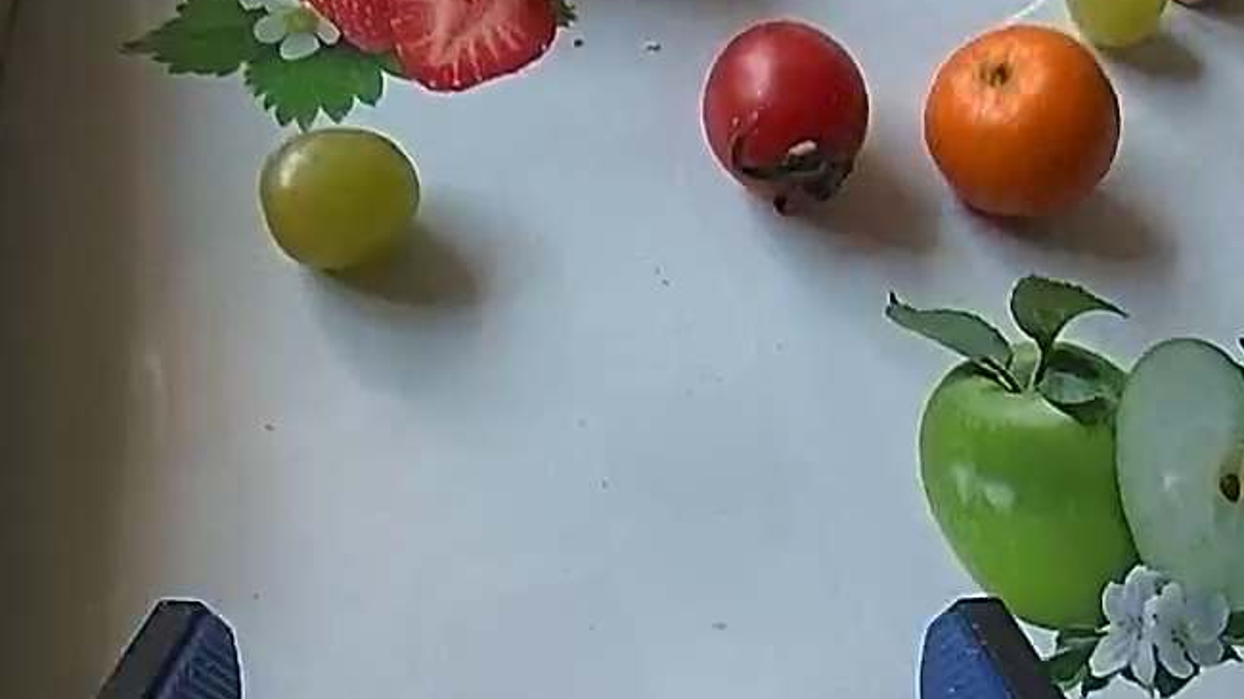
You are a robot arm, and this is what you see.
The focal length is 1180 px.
Is the green grape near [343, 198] less than 4cm wide from edge to edge?
a: No
b: Yes

b: Yes

Which way does the green grape need to move, left or right, to be horizontally centred in the photo?
a: right
b: left

a: right

